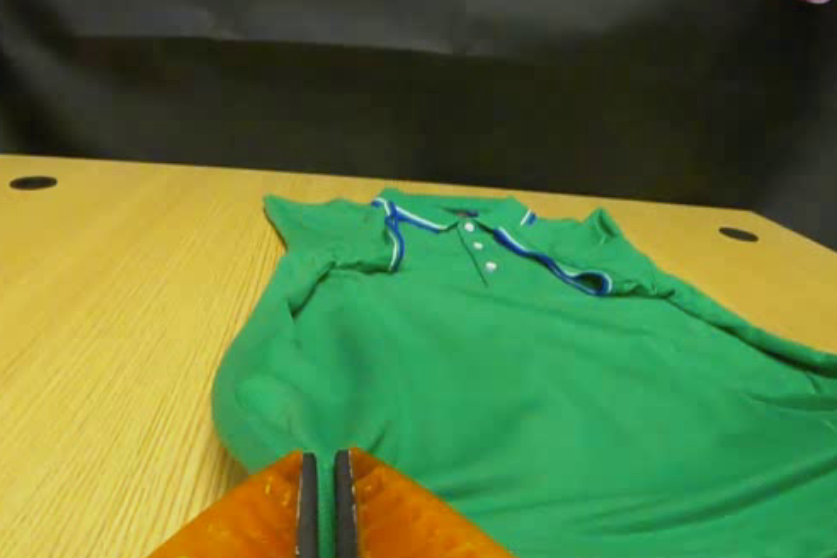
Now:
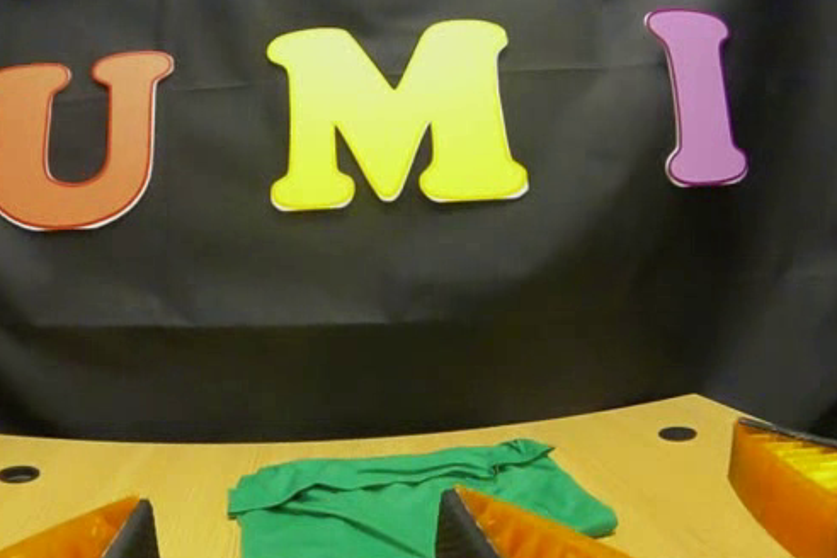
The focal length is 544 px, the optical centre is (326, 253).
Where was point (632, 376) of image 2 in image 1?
[694, 167]
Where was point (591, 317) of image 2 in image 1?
[660, 98]
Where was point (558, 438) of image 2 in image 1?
[611, 211]
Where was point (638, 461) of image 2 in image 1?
[699, 246]
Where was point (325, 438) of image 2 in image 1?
[365, 176]
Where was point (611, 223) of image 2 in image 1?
[692, 4]
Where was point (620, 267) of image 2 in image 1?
[694, 55]
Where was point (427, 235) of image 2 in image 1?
out of view
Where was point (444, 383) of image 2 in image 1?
[501, 132]
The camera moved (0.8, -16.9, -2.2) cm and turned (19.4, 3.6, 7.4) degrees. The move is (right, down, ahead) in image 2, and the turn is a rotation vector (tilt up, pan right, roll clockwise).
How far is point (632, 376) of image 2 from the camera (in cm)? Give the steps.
Same point in image 1: (694, 167)
Lens distortion: too large to triangulate
Estimated depth ≈ 69.7 cm
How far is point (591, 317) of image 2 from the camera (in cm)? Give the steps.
Same point in image 1: (660, 98)
Lens distortion: too large to triangulate
Estimated depth ≈ 69.3 cm
